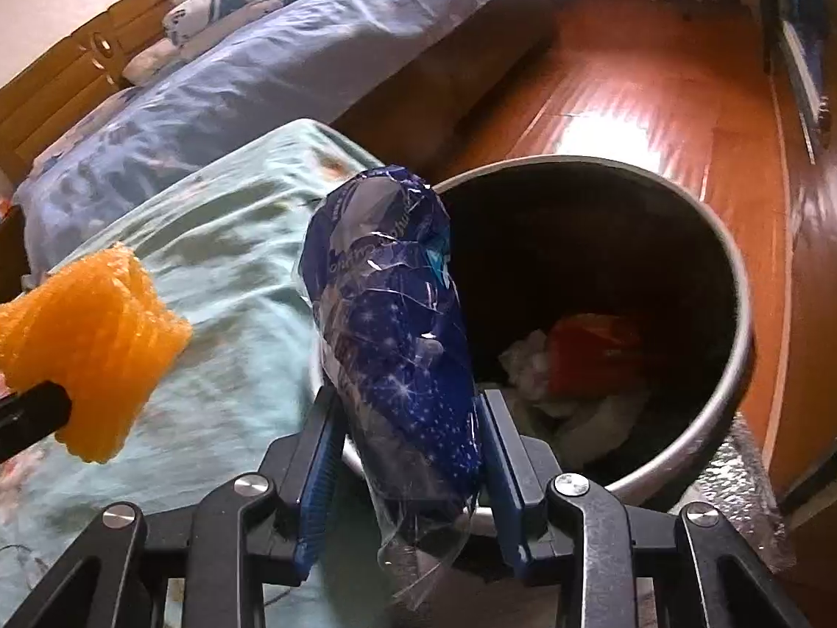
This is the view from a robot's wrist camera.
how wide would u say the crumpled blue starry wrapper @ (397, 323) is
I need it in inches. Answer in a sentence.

To fit around the crumpled blue starry wrapper @ (397, 323), the fingers should spread 1.5 in.

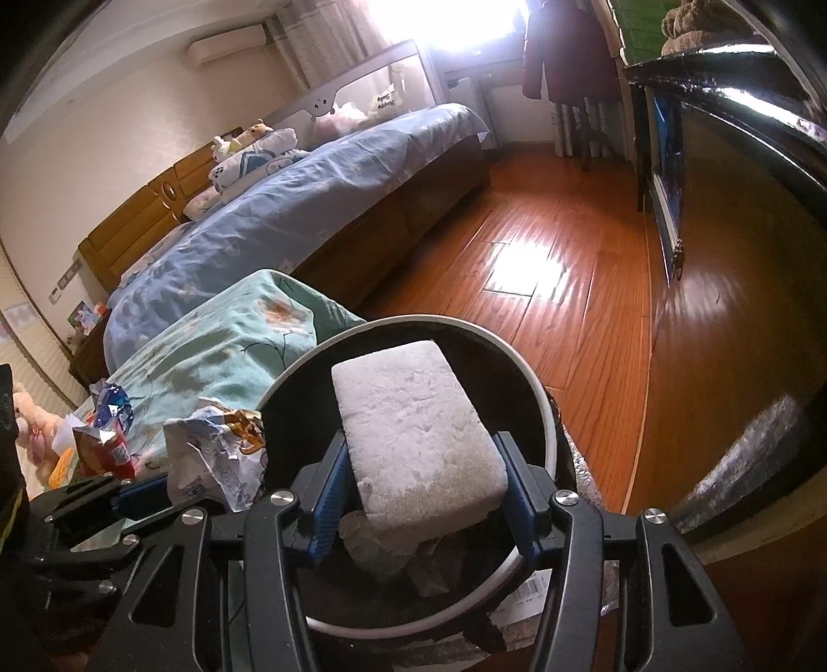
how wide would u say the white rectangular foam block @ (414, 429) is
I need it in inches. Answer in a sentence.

To fit around the white rectangular foam block @ (414, 429), the fingers should spread 1.8 in.

